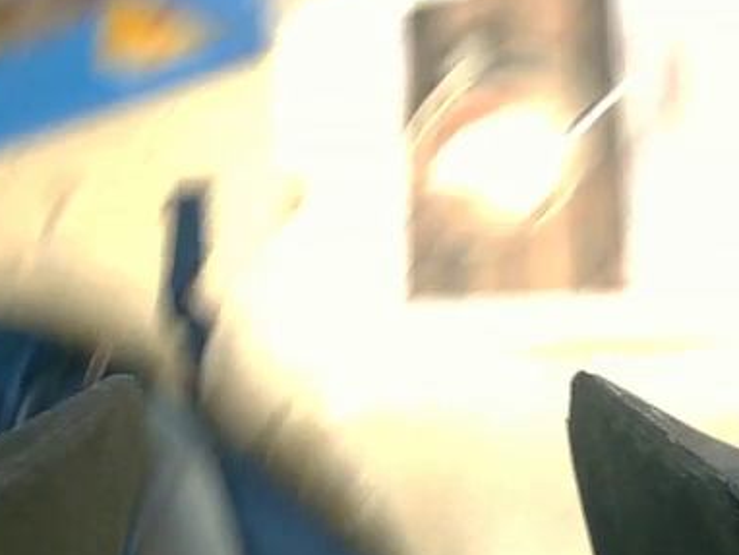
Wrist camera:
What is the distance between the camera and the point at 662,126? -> Close to 10.8 inches.
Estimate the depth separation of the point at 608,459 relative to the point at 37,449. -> Around 0.9 inches, I think.
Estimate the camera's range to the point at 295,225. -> The point at 295,225 sits about 13.5 inches away.
